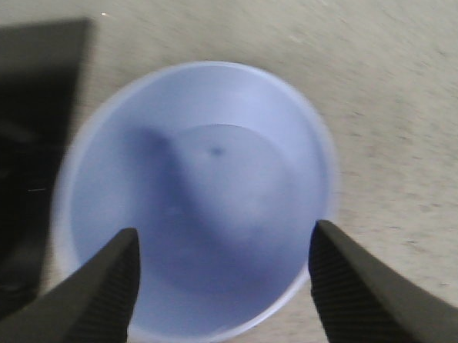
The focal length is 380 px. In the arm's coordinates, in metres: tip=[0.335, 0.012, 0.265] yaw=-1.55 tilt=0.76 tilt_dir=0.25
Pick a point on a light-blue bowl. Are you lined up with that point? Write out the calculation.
Light-blue bowl: at (208, 156)
Spot straight below the gripper: (268, 273)
Offset right in the image: about -0.038 m
Offset up in the image: about 0.081 m
Image right, in the arm's axes = (cos(yaw), sin(yaw)) = (cos(-1.55), sin(-1.55)) = (0.021, -1.000)
Image up, in the arm's axes = (-sin(yaw), cos(yaw)) = (1.000, 0.021)
Move = offset right * image right + offset up * image up = -0.038 * (0.021, -1.000) + 0.081 * (1.000, 0.021) = (0.080, 0.040) m
Target = tip + move = (0.335, 0.012) + (0.080, 0.040) = (0.415, 0.052) m
Length of the move = sqrt(0.080^2 + 0.040^2) = 0.089 m
Lined up (within 0.02 m)? 0.089 >= 0.02, so no
